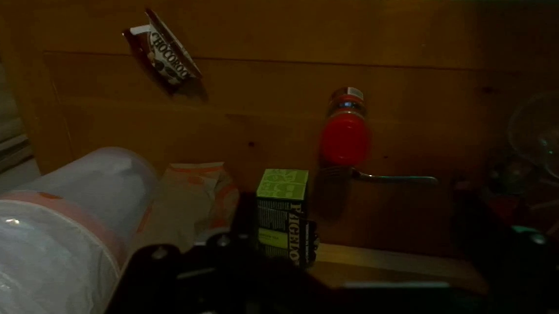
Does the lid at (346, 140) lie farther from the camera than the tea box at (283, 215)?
nope
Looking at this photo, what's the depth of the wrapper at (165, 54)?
475 mm.
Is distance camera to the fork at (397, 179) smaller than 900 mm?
yep
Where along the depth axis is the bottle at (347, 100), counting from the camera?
The camera is 422 mm from the bottle at (347, 100).
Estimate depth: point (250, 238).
I'd say 132 mm.
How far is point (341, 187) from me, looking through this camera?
That's 570 mm.
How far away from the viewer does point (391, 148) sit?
It's roughly 523 mm from the lens.
